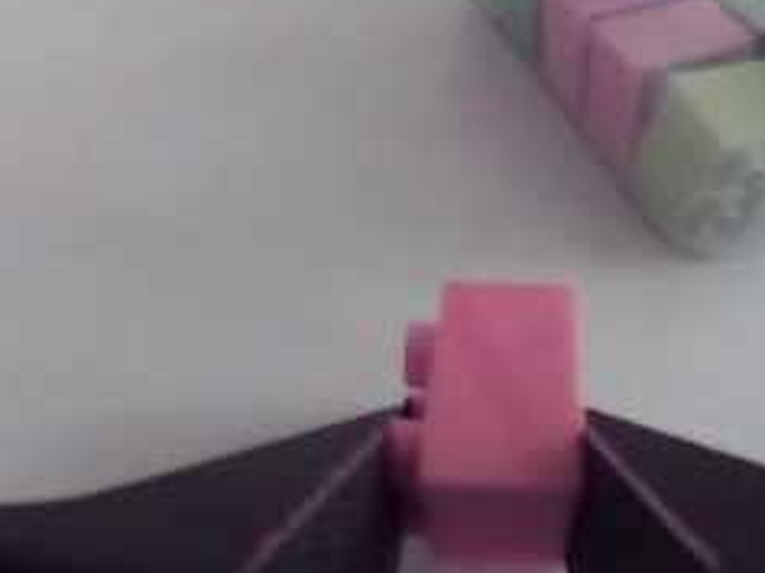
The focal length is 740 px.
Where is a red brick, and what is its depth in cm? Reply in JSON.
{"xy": [497, 419], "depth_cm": 9.0}
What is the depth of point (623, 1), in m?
0.160
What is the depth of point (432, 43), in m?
0.209
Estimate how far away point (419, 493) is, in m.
0.086
